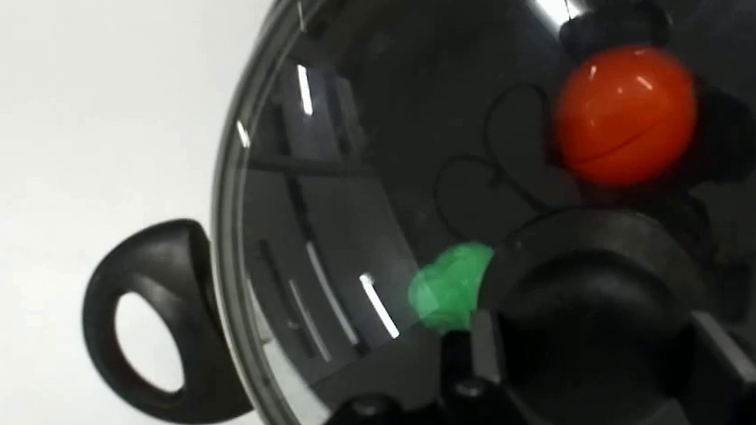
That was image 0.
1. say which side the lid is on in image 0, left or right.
right
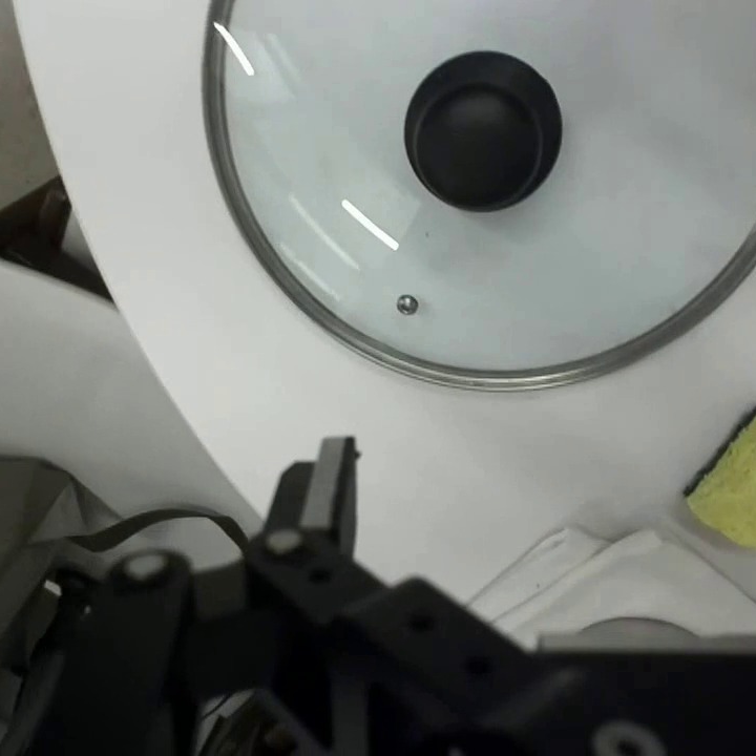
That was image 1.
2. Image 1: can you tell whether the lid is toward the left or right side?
right
